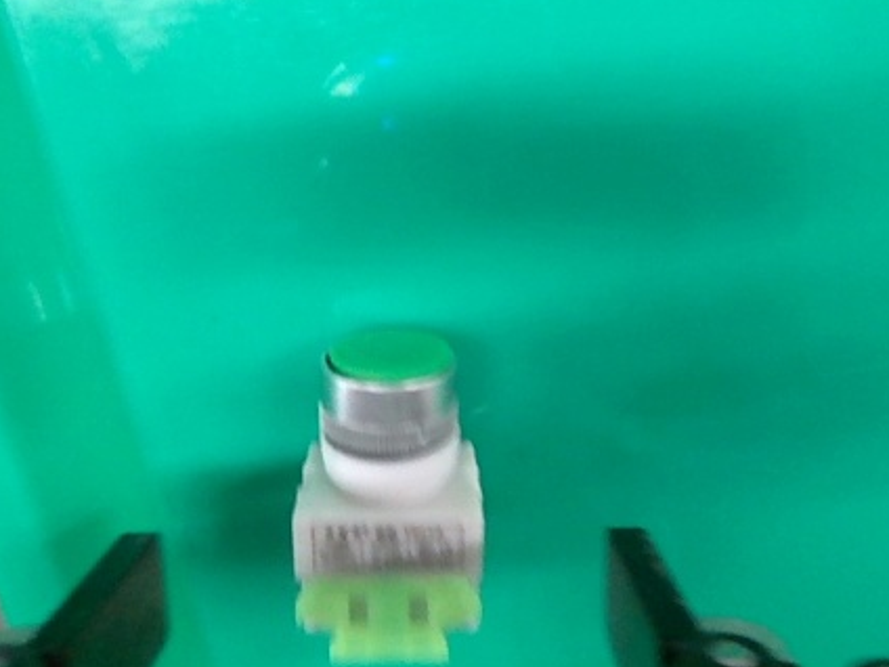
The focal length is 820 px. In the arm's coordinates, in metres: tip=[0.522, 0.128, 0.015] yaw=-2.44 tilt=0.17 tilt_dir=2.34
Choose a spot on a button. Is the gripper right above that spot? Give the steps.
Button: at (388, 493)
Going straight down, the gripper lands at: (387, 588)
Offset right in the image ≈ 0.001 m
Offset up in the image ≈ 0.023 m
Image right, in the arm's axes = (cos(yaw), sin(yaw)) = (cos(-2.44), sin(-2.44)) = (-0.764, -0.645)
Image up, in the arm's axes = (-sin(yaw), cos(yaw)) = (0.645, -0.764)
Move = offset right × image right + offset up × image up = 0.001 × (-0.764, -0.645) + 0.023 × (0.645, -0.764) = (0.014, -0.018) m
New position = tip + move = (0.522, 0.128) + (0.014, -0.018) = (0.536, 0.110) m
Distance to move = √(0.014² + (-0.018)²) = 0.023 m
Lined up (within 0.02 m)? 0.023 ≥ 0.02, so no
